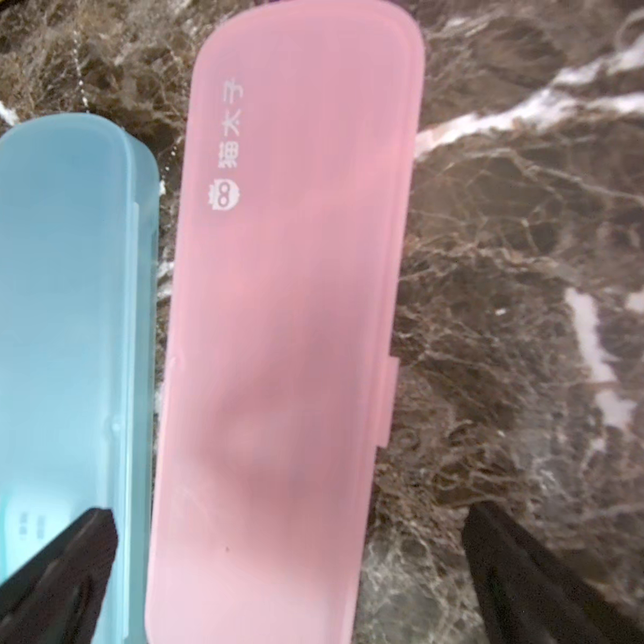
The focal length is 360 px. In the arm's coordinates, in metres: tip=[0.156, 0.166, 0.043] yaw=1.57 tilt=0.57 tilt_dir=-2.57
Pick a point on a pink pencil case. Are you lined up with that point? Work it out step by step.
Pink pencil case: at (278, 394)
Where the gripper would land: (304, 498)
Error right in the picture ≈ -0.008 m
Error up in the picture ≈ 0.029 m
Picture right, in the arm's axes = (cos(yaw), sin(yaw)) = (cos(1.57), sin(1.57)) = (0.001, 1.000)
Picture up, in the arm's axes = (-sin(yaw), cos(yaw)) = (-1.000, 0.001)
Move = error right × picture right + error up × picture up = -0.008 × (0.001, 1.000) + 0.029 × (-1.000, 0.001) = (-0.029, -0.008) m
Target = tip + move = (0.156, 0.166) + (-0.029, -0.008) = (0.127, 0.158) m
Length of the move = √((-0.029)² + (-0.008)²) = 0.030 m
Lined up (within 0.02 m)? 0.030 ≥ 0.02, so no
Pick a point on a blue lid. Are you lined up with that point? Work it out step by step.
Blue lid: at (71, 173)
Where the gripper would land: (304, 498)
Error right in the picture ≈ -0.090 m
Error up in the picture ≈ 0.103 m
Picture right, in the arm's axes = (cos(yaw), sin(yaw)) = (cos(1.57), sin(1.57)) = (0.001, 1.000)
Picture up, in the arm's axes = (-sin(yaw), cos(yaw)) = (-1.000, 0.001)
Move = error right × picture right + error up × picture up = -0.090 × (0.001, 1.000) + 0.103 × (-1.000, 0.001) = (-0.103, -0.090) m
Target = tip + move = (0.156, 0.166) + (-0.103, -0.090) = (0.053, 0.076) m
Length of the move = √((-0.103)² + (-0.090)²) = 0.137 m
Lined up (within 0.02 m)? 0.137 ≥ 0.02, so no
